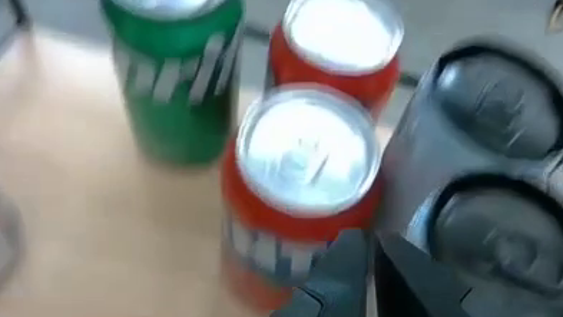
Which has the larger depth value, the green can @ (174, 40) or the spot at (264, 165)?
the green can @ (174, 40)
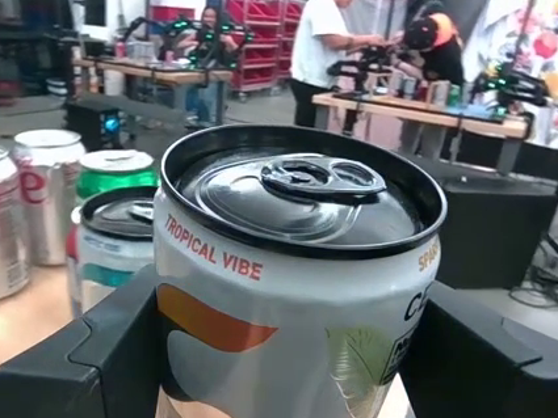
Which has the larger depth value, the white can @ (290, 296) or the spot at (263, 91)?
the spot at (263, 91)
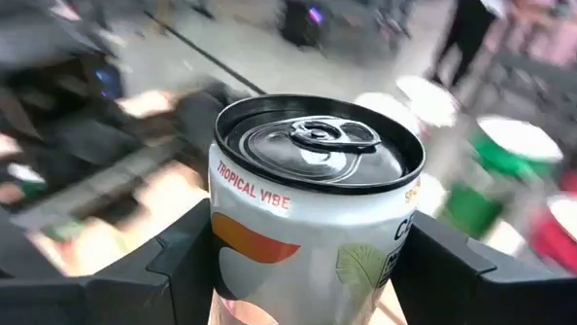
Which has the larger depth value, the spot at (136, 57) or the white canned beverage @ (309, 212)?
the spot at (136, 57)
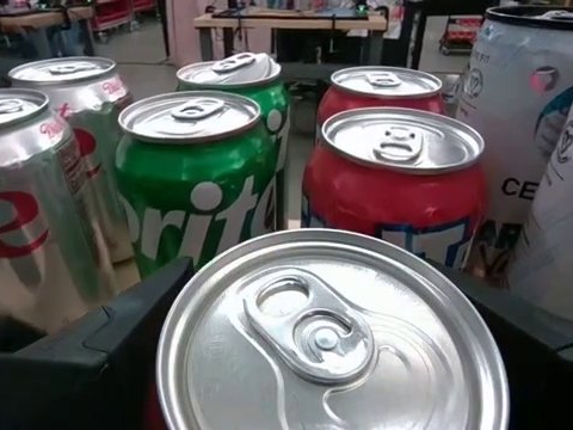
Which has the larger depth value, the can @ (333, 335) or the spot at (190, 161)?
the spot at (190, 161)
